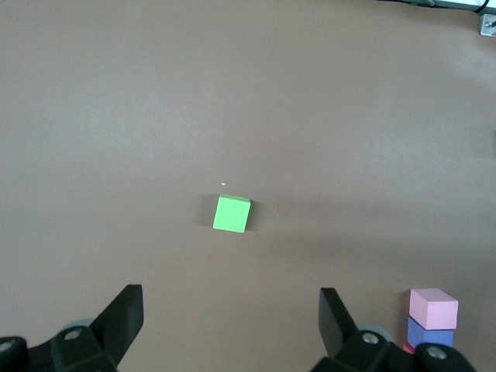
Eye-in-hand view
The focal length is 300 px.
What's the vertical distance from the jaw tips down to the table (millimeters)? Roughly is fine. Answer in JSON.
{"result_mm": 458}

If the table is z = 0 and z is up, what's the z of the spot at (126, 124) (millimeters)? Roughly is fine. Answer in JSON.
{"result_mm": 0}

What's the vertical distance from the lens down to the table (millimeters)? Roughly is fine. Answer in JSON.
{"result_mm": 617}

